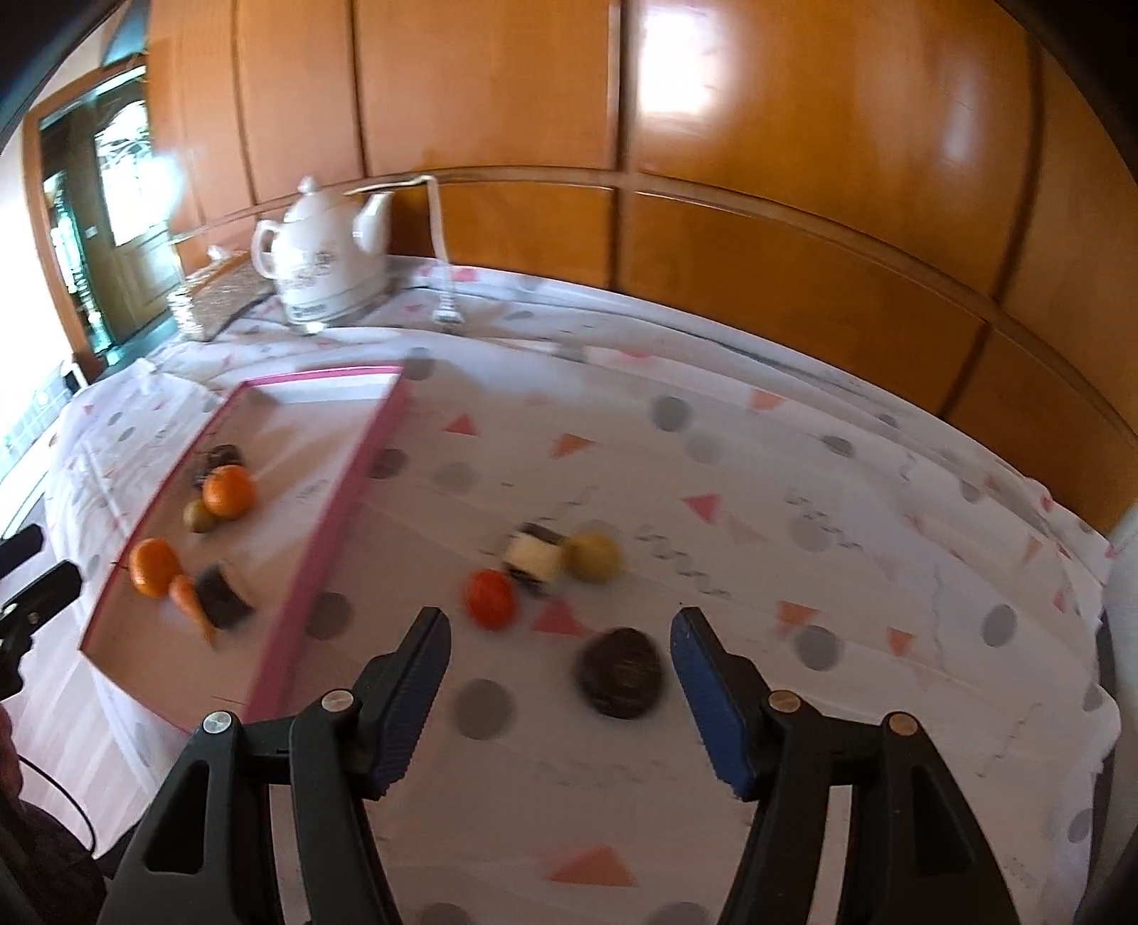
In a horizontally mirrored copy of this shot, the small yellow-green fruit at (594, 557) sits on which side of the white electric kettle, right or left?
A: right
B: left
B
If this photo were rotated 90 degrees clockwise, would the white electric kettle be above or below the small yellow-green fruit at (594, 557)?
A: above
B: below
A
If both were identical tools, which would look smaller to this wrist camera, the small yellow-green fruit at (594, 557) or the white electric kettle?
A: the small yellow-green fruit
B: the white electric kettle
B
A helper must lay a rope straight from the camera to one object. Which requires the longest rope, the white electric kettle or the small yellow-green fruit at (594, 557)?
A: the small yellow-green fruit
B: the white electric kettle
B
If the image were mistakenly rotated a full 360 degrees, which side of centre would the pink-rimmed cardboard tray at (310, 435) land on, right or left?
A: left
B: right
A
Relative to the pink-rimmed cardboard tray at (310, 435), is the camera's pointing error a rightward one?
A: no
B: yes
B
